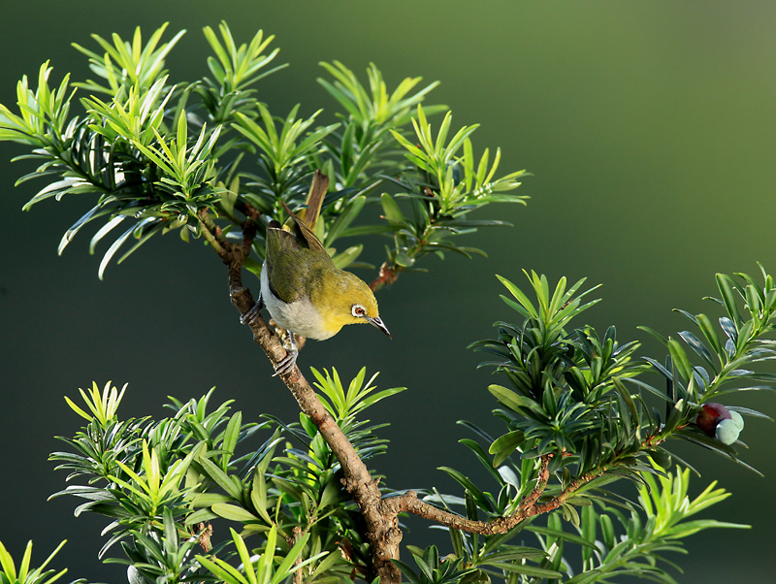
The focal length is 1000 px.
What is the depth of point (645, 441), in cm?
43.7
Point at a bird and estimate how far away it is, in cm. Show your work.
Position in the image: (308, 281)
Endpoints: (316, 171), (322, 340)
Apparent size = √((322 - 316)² + (340 - 171)²) = 169 px
Real size ≈ 8.8 cm
Distance = focal length · real size / apparent size = 1000 · 8.8 / 169 = 52.1 cm
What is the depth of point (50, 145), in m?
0.478
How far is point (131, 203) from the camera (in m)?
0.480
